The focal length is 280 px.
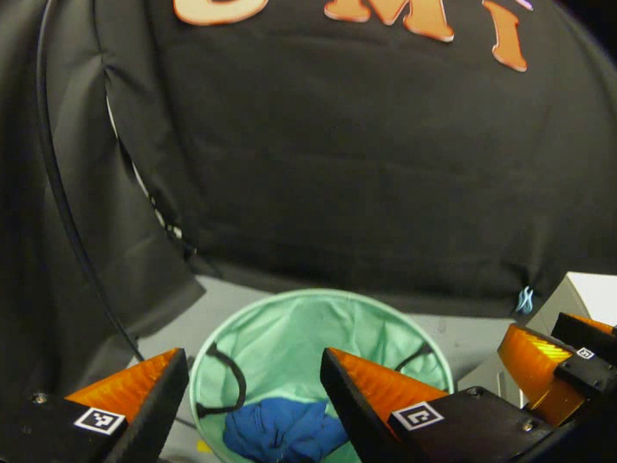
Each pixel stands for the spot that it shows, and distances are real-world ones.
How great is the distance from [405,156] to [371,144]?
0.10 meters

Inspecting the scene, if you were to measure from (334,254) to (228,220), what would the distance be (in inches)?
15.60

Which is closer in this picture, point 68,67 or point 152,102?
point 68,67

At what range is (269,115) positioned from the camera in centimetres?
71.3

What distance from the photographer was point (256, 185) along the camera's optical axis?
2.785 feet

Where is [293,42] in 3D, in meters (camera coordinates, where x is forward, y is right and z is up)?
(0.563, -0.008, 0.555)

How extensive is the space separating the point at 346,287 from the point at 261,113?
0.73 metres

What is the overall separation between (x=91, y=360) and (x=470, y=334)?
53.00 inches

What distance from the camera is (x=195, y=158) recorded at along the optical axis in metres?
0.82

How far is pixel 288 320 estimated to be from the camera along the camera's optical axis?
1.554ft

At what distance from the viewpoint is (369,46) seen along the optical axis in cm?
54.3

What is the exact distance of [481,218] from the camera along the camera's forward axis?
0.71 metres

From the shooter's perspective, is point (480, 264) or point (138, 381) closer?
point (138, 381)

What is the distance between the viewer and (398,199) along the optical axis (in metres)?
0.77

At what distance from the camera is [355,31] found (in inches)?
20.20

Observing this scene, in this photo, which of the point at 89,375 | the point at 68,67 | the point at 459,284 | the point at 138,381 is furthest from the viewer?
the point at 459,284

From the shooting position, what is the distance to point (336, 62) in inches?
23.25

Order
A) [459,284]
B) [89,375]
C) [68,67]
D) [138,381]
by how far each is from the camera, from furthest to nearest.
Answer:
[459,284] → [89,375] → [68,67] → [138,381]

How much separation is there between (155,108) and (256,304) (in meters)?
0.76

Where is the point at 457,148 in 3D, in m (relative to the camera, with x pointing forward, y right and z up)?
(0.634, 0.410, 0.240)

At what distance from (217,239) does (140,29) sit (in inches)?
35.67

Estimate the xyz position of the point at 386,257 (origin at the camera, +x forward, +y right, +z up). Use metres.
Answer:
(0.882, 0.257, -0.094)

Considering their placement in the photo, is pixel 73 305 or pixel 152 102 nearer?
pixel 73 305
